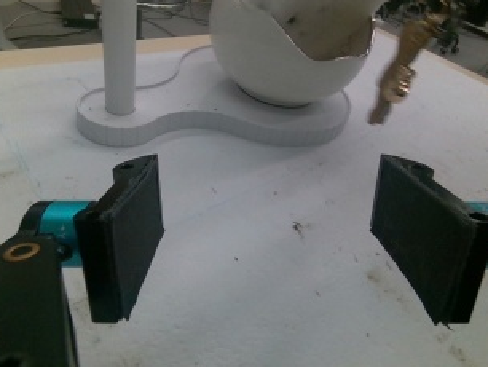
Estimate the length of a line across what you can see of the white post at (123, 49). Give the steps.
Actual size ≈ 1.8 cm
Edges: (104, 49), (134, 49)
Apparent size = 134 - 104 = 30 px
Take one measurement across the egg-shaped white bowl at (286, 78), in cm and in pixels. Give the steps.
Actual size ≈ 11.8 cm
Edges: (211, 34), (358, 69)
Apparent size = √((358 - 211)² + (69 - 34)²) = 151 px
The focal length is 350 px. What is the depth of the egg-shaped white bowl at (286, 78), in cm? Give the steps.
Depth = focal length · actual size / apparent size = 350 · 11.8 / 151 = 27.4 cm
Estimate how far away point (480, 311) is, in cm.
19.5
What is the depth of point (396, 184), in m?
0.098
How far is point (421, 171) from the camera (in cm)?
9.3
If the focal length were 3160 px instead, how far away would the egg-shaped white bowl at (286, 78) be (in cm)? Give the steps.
Depth = focal length · actual size / apparent size = 3160 · 11.8 / 151 = 246.9 cm
